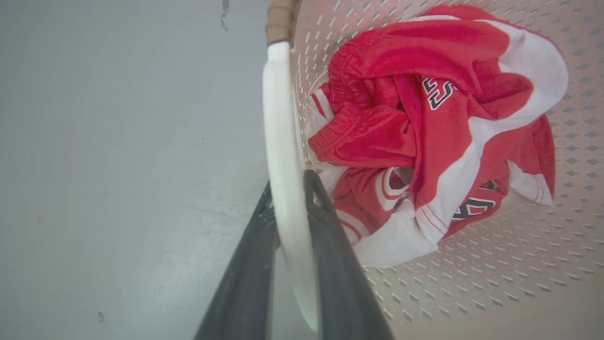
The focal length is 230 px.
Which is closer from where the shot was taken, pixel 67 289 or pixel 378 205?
pixel 378 205

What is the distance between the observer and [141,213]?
0.281 metres

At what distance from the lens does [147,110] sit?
28.2 cm

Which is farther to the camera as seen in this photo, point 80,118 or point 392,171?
point 80,118

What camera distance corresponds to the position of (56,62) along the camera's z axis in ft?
0.936

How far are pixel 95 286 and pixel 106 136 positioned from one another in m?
0.192

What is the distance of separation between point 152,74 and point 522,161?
425 mm

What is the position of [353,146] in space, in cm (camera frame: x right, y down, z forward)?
(4.3, -1.3, 18.9)

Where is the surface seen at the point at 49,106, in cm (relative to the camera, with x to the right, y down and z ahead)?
(-33.0, -7.3, 28.7)

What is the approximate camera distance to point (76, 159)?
0.287 m

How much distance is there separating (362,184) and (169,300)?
0.873 ft

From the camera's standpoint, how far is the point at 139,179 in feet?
0.927

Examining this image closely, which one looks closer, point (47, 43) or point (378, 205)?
point (378, 205)

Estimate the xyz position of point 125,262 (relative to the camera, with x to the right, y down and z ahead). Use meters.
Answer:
(-0.218, 0.124, 0.279)

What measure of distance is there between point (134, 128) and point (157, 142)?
0.036 m

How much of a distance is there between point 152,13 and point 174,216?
0.255 meters

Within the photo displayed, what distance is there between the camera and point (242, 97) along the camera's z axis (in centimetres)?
27.7

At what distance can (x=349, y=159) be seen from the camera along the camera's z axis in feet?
0.633

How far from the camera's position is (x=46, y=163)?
0.288 metres

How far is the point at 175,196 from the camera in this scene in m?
0.278

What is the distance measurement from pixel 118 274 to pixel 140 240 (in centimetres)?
5.3
